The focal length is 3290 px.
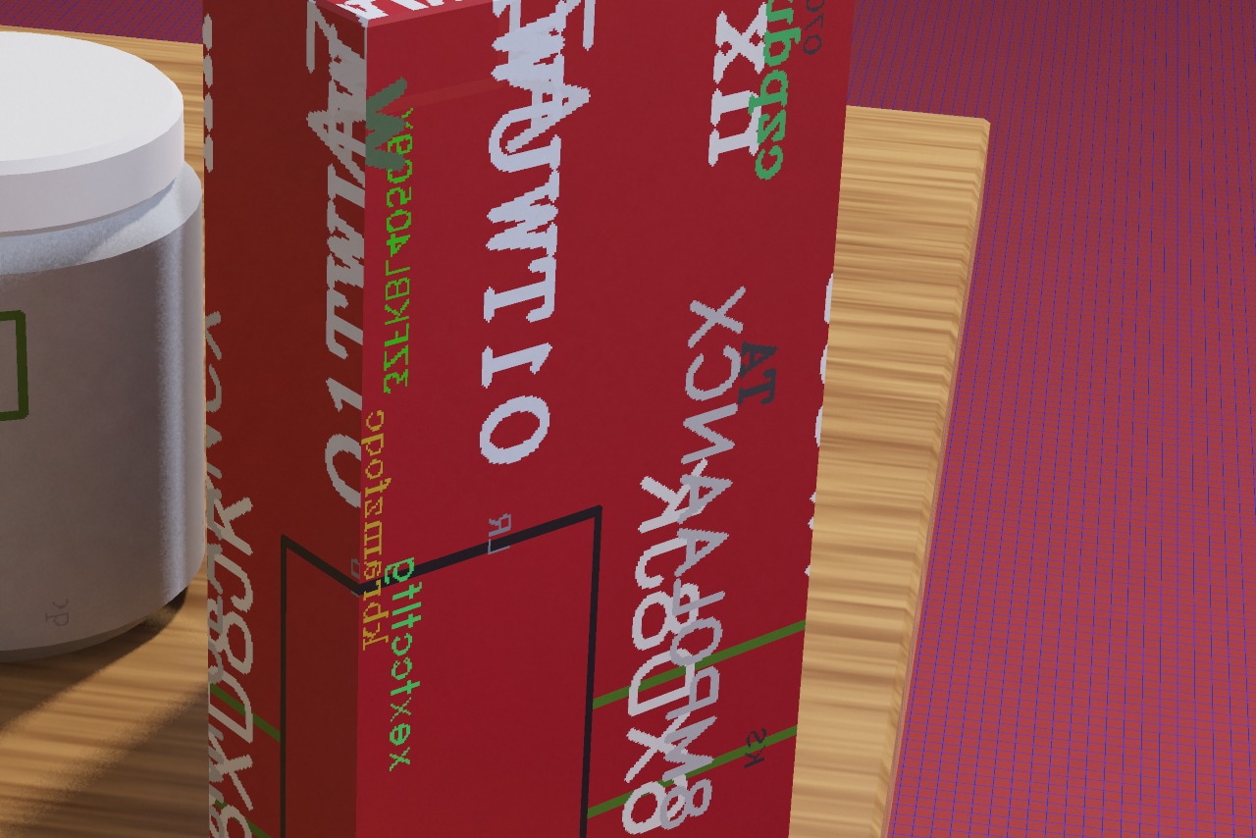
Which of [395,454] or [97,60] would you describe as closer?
[395,454]

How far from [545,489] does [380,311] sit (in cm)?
4.8

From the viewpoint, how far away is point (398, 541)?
47.7cm

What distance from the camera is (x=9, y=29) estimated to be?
98.6 centimetres

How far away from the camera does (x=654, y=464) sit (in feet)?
1.662

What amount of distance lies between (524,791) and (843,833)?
0.103 meters

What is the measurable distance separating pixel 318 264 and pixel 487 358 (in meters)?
0.029

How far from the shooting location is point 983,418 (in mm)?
2859

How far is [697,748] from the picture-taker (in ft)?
1.764

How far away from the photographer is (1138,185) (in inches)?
133.79

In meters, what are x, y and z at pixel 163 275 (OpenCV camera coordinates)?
(-0.088, -0.027, 0.624)

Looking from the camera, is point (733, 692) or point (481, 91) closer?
point (481, 91)

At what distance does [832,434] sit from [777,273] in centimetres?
24.7

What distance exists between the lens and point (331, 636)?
48.5 centimetres

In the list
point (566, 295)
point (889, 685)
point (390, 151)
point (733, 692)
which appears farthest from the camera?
point (889, 685)

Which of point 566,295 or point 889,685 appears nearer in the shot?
point 566,295

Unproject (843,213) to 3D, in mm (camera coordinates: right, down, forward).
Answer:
(58, -55, 881)

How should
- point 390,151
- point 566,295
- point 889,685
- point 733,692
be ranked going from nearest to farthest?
1. point 390,151
2. point 566,295
3. point 733,692
4. point 889,685

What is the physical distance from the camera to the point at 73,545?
2.066 feet

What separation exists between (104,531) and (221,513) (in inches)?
5.42

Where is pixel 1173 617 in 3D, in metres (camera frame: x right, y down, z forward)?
(0.421, 0.154, 2.542)

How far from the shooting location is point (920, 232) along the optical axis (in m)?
0.871

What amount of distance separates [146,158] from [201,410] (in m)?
0.063
